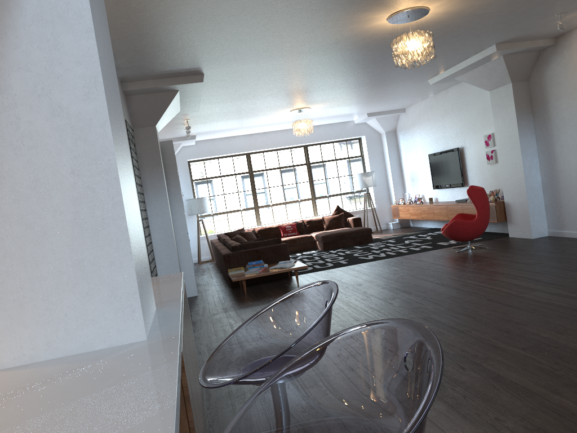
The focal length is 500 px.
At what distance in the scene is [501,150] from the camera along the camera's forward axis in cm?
853

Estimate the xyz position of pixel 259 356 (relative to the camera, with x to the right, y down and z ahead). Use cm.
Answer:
(-10, 48, 172)

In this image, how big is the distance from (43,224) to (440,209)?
970cm

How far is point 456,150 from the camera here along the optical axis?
33.9 ft

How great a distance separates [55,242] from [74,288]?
18cm

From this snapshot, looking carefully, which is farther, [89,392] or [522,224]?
[522,224]

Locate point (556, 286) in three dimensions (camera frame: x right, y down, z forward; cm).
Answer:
(268, 70, 500)

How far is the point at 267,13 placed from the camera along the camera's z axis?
4.58 metres

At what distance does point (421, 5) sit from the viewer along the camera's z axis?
5.01 metres

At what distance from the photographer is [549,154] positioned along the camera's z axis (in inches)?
310

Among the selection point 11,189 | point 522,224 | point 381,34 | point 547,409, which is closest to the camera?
point 11,189

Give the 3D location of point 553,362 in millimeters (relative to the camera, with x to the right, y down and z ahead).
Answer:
(1696, 934, 3204)

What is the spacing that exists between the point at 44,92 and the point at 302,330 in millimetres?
1267

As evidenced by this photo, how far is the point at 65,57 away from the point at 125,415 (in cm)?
130

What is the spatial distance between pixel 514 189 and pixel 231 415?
6874 mm

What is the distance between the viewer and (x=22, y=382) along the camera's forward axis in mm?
1595

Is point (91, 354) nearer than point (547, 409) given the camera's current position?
Yes

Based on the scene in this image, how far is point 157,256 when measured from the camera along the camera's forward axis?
22.8ft

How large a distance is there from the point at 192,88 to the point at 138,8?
259cm

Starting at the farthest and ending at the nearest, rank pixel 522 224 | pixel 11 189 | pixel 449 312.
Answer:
pixel 522 224 → pixel 449 312 → pixel 11 189

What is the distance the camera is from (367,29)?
5.54 metres

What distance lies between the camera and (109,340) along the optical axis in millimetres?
1870
